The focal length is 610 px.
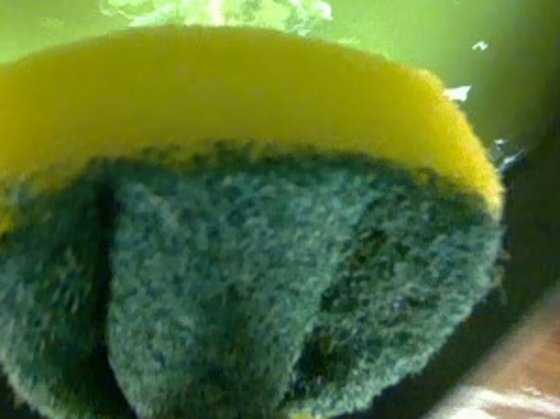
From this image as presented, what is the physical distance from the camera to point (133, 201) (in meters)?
0.053

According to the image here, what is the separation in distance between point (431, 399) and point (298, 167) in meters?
0.144

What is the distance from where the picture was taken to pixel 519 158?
157mm

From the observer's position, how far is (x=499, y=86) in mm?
147

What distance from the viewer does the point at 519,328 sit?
0.151 meters

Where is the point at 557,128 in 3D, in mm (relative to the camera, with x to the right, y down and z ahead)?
(64, -19, 148)

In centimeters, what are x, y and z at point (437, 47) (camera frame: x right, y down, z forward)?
(3.5, -3.6, 13.8)

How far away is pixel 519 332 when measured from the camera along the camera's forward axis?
5.96 inches

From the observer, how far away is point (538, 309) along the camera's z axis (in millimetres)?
147

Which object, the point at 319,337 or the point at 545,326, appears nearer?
the point at 319,337

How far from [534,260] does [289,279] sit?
105 millimetres

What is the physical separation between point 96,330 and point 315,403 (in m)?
0.033

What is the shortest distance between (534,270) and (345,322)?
3.58 inches

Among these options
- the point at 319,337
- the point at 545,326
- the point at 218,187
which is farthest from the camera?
the point at 545,326

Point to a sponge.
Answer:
(210, 118)

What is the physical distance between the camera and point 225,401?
66 mm

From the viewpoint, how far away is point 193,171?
0.167 feet

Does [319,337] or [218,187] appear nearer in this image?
[218,187]
